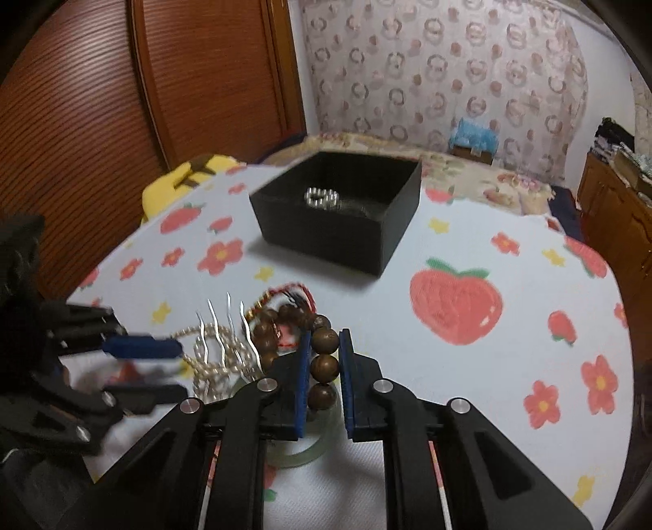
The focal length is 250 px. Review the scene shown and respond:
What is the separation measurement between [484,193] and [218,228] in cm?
99.2

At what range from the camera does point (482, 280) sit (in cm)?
18.4

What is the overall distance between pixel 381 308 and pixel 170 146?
971mm

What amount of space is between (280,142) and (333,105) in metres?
1.08

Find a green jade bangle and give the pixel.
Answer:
(310,449)

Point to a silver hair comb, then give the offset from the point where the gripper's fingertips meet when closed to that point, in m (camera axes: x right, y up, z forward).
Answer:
(228, 330), offset (-0.076, -0.007, 0.054)

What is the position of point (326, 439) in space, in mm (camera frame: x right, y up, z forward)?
(1, -93, 120)

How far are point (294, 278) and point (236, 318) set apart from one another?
6.0cm

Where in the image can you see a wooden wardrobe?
(122, 102)

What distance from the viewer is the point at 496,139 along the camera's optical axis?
133.7cm

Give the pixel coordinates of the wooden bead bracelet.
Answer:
(324,367)

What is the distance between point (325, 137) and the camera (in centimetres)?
130.1

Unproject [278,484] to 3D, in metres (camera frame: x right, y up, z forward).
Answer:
(-0.026, -0.117, 0.102)

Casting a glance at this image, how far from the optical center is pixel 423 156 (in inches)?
43.53

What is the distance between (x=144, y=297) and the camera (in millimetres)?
222

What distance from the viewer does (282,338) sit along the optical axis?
0.546 ft

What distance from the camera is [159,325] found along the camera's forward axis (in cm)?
19.3

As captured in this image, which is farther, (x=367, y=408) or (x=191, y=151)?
(x=191, y=151)

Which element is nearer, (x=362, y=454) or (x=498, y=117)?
(x=362, y=454)

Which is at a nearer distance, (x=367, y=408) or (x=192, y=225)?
(x=367, y=408)

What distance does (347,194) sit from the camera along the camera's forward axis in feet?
0.98
